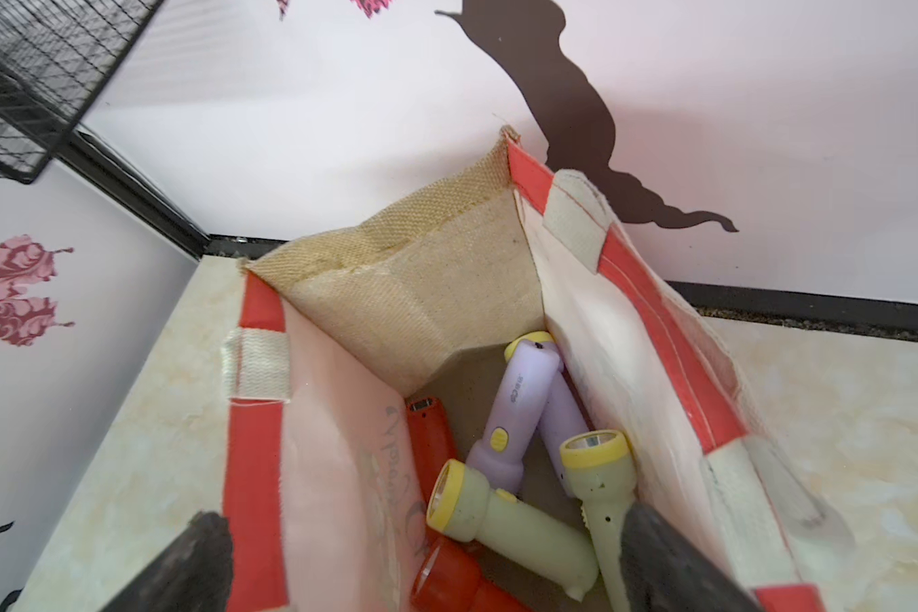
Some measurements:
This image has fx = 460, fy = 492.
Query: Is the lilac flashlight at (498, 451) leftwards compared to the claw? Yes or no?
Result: no
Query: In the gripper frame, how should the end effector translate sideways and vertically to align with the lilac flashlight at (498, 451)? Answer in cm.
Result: 5.4 centimeters to the right, 18.1 centimeters down
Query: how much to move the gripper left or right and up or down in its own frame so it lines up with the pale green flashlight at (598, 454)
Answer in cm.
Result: 11.0 centimeters to the right, 13.9 centimeters down
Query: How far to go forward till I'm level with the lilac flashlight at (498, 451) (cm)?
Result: roughly 19.5 centimeters
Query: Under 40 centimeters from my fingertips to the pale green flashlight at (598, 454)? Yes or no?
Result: yes
